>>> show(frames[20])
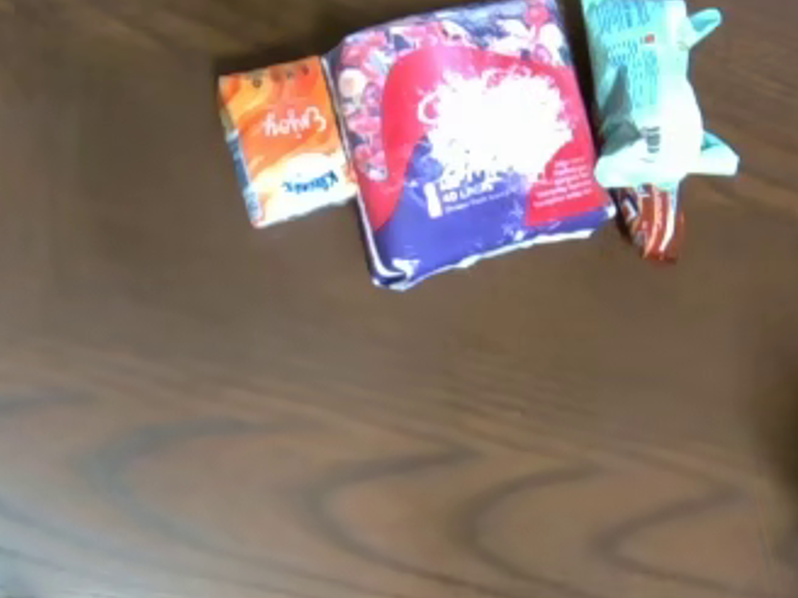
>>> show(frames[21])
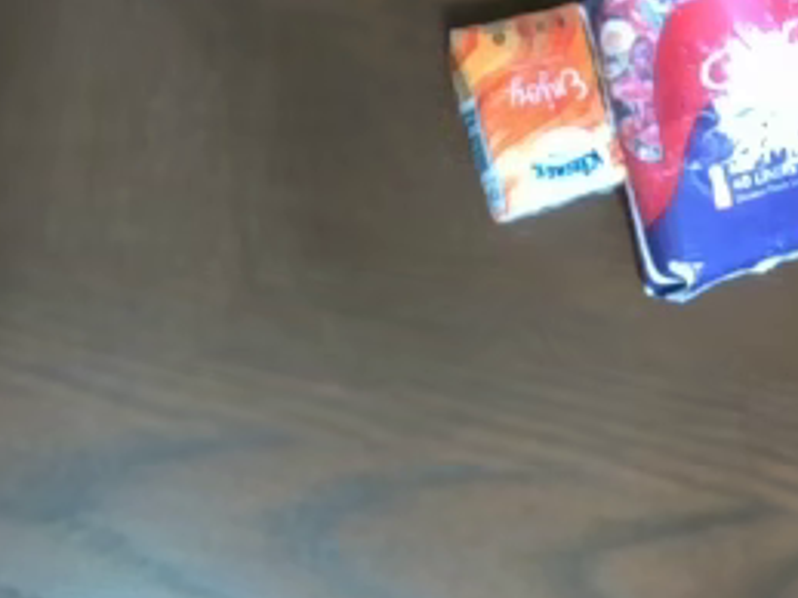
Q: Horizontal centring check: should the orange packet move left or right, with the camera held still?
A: left
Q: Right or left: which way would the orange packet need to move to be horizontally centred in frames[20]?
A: right
